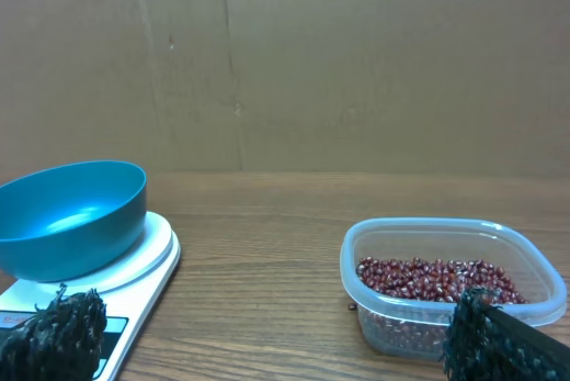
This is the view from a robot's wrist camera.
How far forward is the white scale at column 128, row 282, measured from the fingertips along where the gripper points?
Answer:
About 202 mm, forward only.
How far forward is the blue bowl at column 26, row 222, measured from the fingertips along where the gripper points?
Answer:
About 267 mm, forward only.
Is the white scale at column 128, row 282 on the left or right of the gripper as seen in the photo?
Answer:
Left.
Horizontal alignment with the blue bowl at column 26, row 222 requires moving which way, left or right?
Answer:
From what I can see, left.
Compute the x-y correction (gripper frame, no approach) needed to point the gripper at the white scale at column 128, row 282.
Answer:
It's 150 mm left and 163 mm down in the gripper's frame.
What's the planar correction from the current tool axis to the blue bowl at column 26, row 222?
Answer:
The in-plane displacement from the gripper axis to the blue bowl at column 26, row 222 amounts to 287 mm left and 135 mm down.
